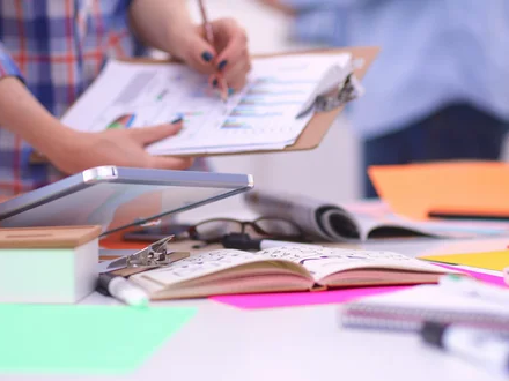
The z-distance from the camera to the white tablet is 0.75 m.
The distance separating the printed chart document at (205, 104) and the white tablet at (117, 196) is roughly 0.29 m.
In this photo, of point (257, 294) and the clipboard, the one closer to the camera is point (257, 294).
